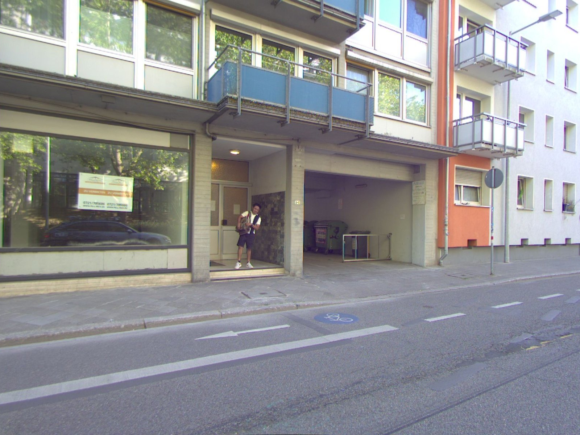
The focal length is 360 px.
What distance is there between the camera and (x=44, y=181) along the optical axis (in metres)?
16.6

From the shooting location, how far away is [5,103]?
6.51 m

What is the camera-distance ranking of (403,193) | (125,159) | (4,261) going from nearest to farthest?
(4,261) < (125,159) < (403,193)

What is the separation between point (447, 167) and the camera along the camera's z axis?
491 inches

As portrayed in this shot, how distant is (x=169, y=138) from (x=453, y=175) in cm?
1018

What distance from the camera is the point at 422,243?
1211cm

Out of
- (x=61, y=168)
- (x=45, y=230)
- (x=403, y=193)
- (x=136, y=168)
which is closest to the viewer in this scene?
(x=136, y=168)

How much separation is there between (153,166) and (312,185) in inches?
286

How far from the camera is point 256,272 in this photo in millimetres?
9192

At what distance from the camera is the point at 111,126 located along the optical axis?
737 cm

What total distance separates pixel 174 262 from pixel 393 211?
8.57 metres

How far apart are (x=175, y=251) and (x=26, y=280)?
276cm

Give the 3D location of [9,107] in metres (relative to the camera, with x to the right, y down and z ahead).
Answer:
(-5.12, -1.93, 6.51)

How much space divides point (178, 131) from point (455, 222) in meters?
9.81

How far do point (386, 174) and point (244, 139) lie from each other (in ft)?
17.4

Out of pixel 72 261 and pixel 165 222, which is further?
pixel 165 222

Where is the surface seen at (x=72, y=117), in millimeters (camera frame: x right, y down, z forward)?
(-4304, -1891, 7084)

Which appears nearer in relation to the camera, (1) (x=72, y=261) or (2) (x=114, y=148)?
(1) (x=72, y=261)

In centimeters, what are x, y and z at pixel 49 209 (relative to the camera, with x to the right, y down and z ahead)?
(-1242, -38, 1839)

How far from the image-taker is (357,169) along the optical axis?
11328 millimetres

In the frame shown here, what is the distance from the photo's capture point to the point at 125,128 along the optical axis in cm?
750

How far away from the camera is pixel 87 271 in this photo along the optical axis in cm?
715

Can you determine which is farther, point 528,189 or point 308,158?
point 528,189
